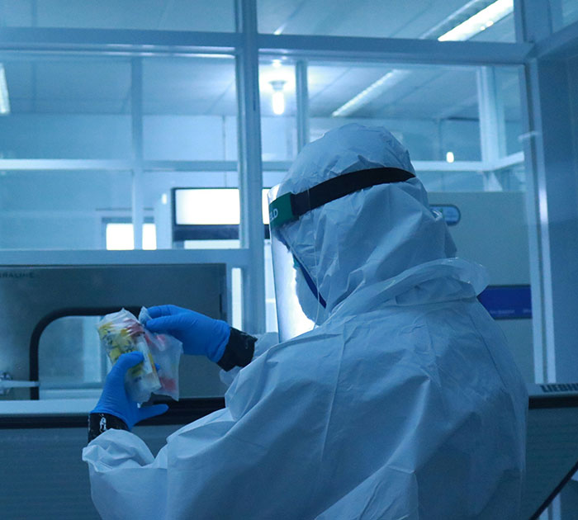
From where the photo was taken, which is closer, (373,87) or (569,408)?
(569,408)

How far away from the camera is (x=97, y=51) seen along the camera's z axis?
73.0 inches

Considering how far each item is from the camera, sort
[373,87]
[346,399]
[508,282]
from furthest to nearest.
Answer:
[373,87] → [508,282] → [346,399]

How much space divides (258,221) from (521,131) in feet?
3.20

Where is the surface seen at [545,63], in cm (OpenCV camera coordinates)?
(84, -64, 207)

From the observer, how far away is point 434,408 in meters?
0.83

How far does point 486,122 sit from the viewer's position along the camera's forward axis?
3625mm

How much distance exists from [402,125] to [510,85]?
259cm

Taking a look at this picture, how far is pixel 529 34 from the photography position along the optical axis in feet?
6.85

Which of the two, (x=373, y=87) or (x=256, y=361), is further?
(x=373, y=87)

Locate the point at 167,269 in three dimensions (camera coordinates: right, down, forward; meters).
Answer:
(-0.35, 0.03, 1.82)

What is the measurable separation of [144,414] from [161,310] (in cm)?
30

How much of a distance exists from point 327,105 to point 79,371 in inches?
107

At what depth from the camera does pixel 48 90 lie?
3.53 m

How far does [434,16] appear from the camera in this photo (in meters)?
2.14

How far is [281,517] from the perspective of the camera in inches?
33.2

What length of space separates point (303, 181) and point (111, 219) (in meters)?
4.11

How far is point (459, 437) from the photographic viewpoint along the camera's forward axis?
2.78ft

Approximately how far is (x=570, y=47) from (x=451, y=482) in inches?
63.6

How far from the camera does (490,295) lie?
2.67 meters

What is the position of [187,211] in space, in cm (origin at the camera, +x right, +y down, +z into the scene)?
(-58, -27, 360)

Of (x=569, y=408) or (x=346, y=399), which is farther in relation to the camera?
(x=569, y=408)

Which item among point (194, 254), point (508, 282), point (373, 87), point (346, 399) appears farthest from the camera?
point (373, 87)
